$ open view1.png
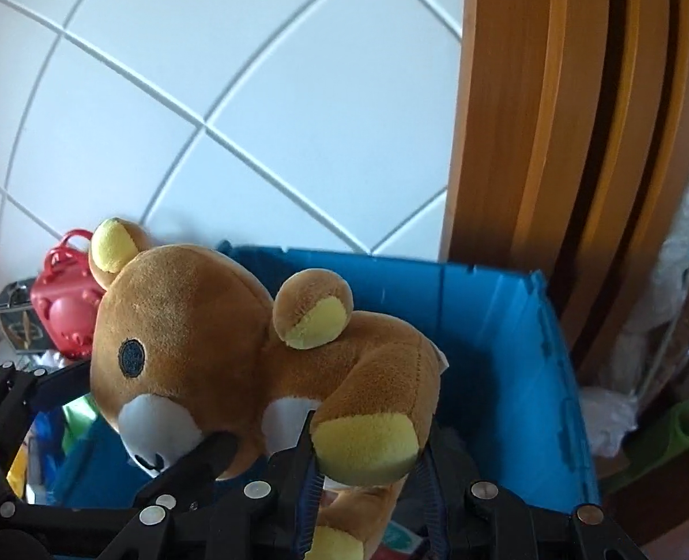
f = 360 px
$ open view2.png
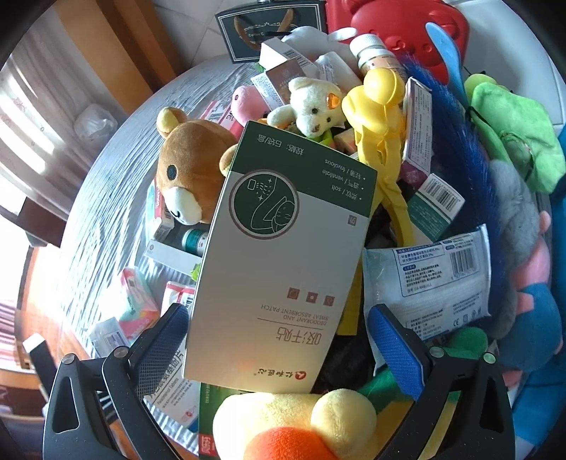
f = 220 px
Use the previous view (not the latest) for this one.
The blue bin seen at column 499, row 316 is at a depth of 0.419 m.
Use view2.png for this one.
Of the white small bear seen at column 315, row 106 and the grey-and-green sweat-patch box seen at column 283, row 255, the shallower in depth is the grey-and-green sweat-patch box.
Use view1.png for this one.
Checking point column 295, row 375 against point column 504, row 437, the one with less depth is point column 295, row 375.
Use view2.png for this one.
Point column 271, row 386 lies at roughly 0.098 m from the camera.
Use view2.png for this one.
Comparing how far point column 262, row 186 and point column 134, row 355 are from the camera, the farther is point column 262, row 186.
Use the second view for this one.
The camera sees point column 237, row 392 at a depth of 0.124 m.
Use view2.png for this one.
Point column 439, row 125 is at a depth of 0.140 m.
